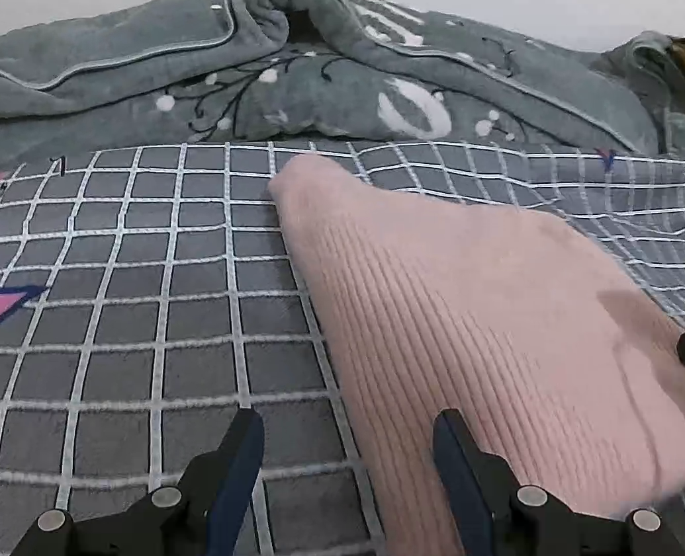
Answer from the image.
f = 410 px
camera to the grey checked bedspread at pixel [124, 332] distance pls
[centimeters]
19.9cm
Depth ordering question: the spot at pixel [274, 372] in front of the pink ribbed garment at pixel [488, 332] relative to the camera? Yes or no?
no
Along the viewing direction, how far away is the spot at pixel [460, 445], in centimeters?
9.4cm
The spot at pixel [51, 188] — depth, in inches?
10.9in
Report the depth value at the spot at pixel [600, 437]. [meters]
0.113m
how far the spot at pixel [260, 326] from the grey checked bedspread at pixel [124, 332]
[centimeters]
7.7cm
